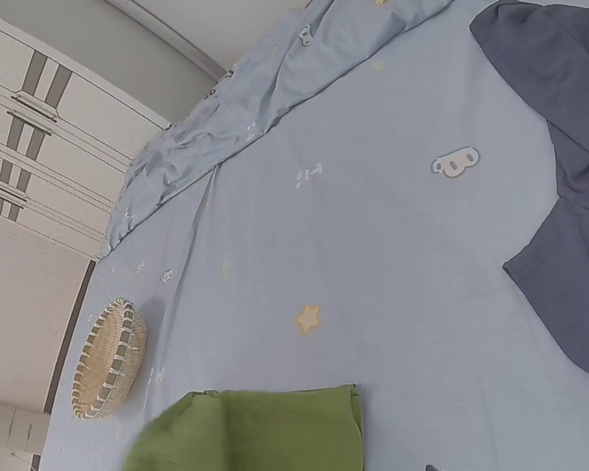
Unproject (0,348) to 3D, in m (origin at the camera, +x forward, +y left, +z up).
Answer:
(2.450, 2.909, -0.965)

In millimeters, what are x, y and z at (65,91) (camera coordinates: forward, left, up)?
(1243, 947, 670)

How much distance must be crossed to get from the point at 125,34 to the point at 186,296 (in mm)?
1454

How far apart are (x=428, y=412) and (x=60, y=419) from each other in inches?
45.71

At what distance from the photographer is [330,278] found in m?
0.392

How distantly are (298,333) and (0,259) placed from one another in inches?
149.61

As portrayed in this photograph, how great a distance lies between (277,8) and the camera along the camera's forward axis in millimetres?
1472

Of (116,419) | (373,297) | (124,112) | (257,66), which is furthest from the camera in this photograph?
(124,112)

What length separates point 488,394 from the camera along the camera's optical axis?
0.218 meters

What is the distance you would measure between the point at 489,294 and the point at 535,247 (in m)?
0.055

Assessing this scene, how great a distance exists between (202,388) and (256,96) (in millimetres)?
609

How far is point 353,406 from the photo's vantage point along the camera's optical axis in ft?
0.904

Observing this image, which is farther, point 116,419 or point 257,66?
point 257,66

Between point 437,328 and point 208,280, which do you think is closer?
point 437,328

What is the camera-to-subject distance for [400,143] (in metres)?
0.431

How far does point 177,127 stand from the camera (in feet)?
3.869

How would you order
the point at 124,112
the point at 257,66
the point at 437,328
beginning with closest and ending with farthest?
the point at 437,328 < the point at 257,66 < the point at 124,112

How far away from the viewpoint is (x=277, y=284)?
447 millimetres

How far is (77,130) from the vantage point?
1422 millimetres

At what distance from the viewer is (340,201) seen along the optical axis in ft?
1.474

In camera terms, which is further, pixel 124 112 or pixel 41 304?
pixel 41 304

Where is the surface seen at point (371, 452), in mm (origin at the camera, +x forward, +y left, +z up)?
(247, -71, -181)

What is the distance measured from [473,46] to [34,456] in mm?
4097
